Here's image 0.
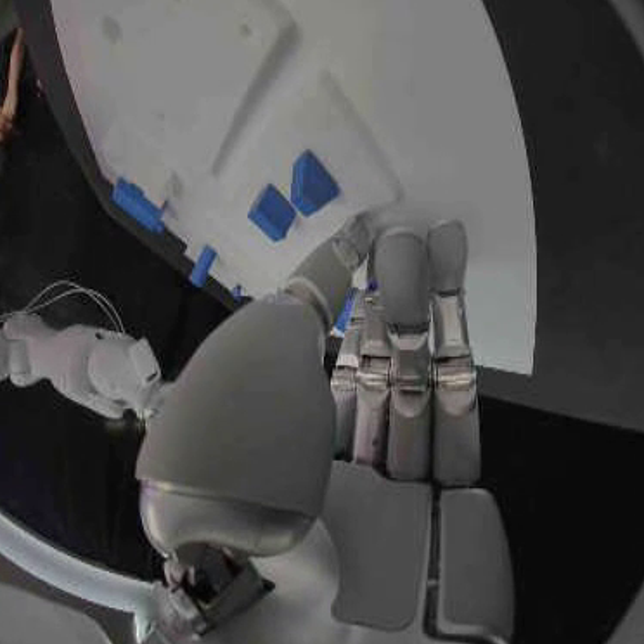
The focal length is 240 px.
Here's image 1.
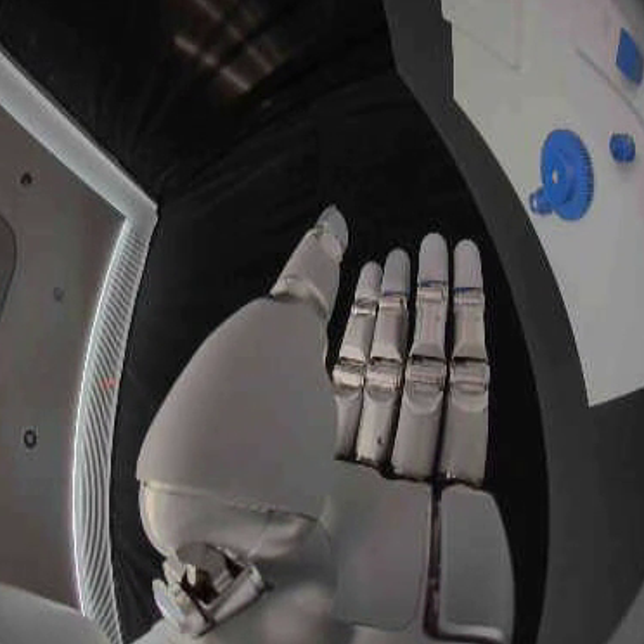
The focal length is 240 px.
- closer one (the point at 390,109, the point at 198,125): the point at 390,109
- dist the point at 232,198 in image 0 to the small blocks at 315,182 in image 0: 93 mm
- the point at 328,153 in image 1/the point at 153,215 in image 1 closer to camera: the point at 328,153 in image 1
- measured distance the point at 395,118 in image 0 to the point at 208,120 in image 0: 89 mm
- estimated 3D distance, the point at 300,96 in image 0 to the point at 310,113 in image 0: 7 mm
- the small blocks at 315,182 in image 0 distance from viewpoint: 90 mm
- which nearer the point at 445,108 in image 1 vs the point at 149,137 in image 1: the point at 445,108 in image 1
